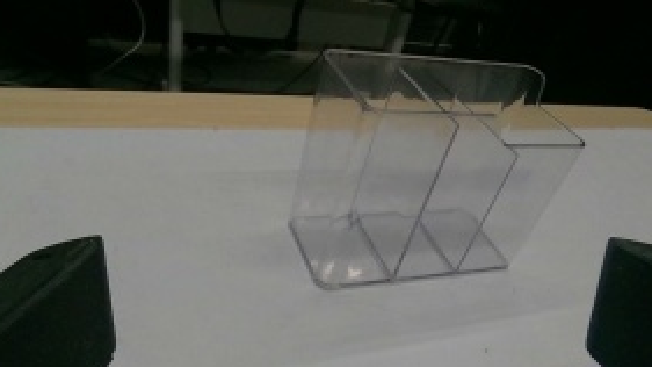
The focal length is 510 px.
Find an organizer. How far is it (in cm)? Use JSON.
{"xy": [439, 159], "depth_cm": 22.1}
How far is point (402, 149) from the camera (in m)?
0.21
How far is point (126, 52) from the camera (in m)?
1.78
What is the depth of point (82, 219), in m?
0.27
